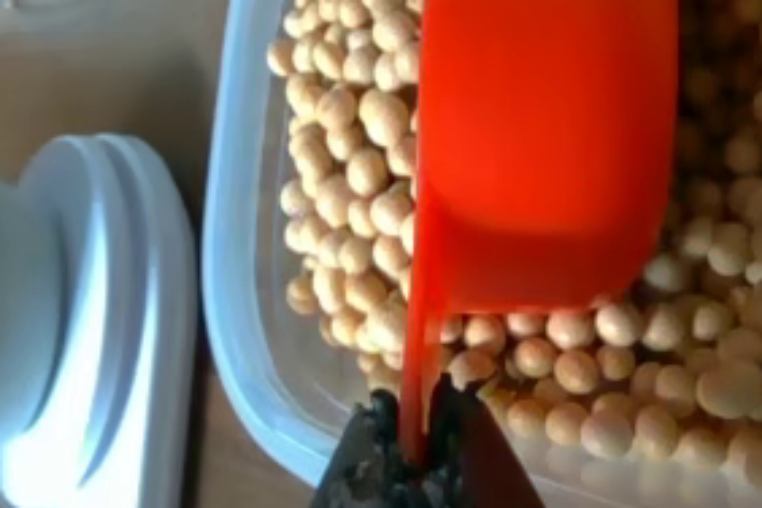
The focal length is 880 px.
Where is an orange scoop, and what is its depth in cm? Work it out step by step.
Pixel: (549, 25)
Edges: (417, 158), (668, 173)
Size in pixels = sqrt((668 - 417)**2 + (173 - 158)**2) = 251 px
Real size ~ 2.8 cm
Depth = focal length * real size / size in pixels = 880 * 2.8 / 251 = 9.8 cm
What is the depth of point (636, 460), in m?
0.105
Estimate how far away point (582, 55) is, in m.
0.095
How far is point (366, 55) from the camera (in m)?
0.149
